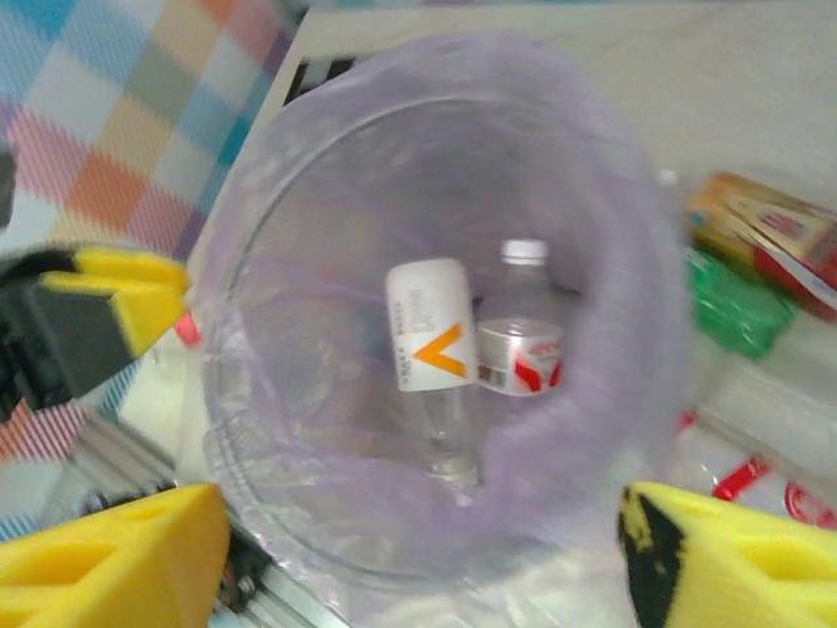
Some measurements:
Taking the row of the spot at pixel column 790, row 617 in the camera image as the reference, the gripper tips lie above it.
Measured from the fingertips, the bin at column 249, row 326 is 10.1 inches away.
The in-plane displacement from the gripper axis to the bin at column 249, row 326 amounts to 4.2 inches to the left and 3.0 inches down.
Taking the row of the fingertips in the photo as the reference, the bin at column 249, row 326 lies above it.
